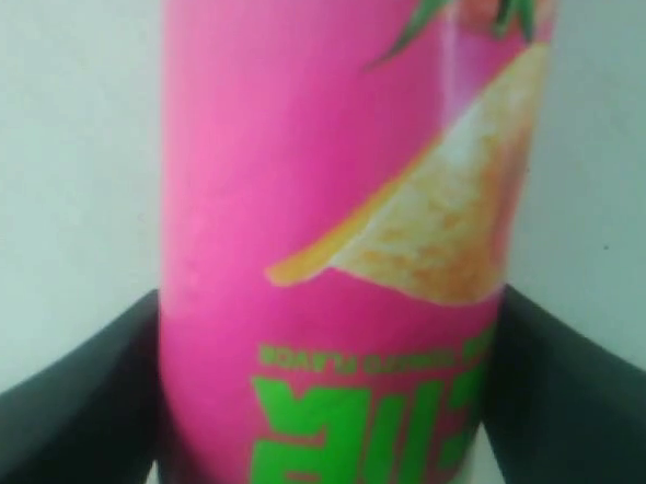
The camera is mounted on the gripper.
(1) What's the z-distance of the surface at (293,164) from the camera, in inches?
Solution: 2.9 in
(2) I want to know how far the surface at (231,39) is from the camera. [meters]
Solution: 0.072 m
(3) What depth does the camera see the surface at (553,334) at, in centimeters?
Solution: 9.1 cm
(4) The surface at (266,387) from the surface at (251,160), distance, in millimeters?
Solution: 34 mm
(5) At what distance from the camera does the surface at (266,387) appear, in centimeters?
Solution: 8.1 cm
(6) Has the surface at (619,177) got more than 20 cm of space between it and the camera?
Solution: No
